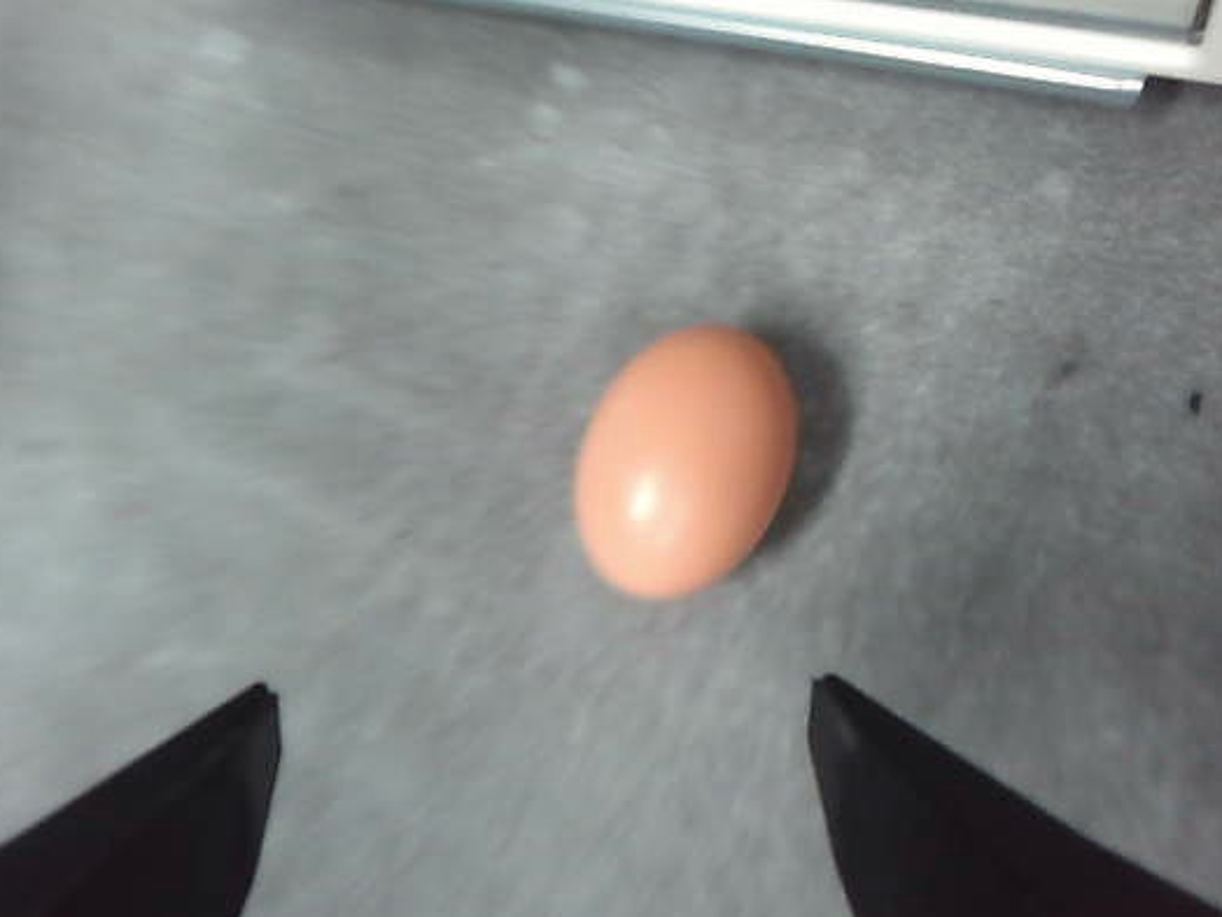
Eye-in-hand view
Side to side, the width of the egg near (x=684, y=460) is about 0.043 m.
